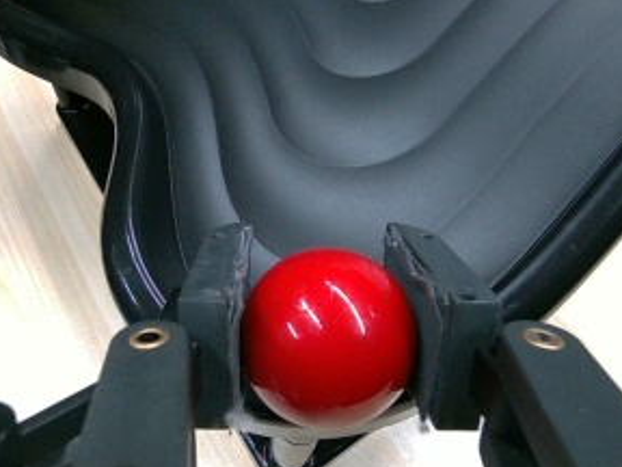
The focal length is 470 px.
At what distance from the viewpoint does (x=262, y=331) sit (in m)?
0.082

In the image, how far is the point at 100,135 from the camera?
287 millimetres

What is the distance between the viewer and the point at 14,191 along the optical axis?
0.863 feet

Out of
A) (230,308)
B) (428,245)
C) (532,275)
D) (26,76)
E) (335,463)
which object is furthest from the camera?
(26,76)

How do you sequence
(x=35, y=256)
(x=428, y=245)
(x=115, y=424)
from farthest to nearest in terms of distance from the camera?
(x=35, y=256)
(x=428, y=245)
(x=115, y=424)

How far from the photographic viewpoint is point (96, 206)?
26.3 centimetres

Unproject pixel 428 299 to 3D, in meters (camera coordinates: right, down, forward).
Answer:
(0.020, 0.011, 0.081)

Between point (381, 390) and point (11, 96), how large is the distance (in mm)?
338

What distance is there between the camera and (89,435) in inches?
1.87

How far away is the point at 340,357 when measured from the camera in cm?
7.8

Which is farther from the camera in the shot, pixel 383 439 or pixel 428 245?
pixel 383 439

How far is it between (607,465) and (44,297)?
0.803ft

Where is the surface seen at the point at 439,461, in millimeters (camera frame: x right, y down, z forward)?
(55, 98, 205)

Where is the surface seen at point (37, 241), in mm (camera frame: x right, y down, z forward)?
(-150, 4, 246)

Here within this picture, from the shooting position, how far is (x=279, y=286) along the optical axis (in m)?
0.085

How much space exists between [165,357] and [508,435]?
0.161ft

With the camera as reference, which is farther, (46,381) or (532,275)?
(46,381)

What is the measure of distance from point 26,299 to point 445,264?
222mm

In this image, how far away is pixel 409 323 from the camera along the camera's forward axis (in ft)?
0.280

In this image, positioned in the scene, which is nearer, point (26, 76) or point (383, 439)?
point (383, 439)

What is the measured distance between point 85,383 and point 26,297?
0.058 m

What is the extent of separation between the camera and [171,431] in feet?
0.160

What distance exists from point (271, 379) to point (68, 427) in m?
0.032
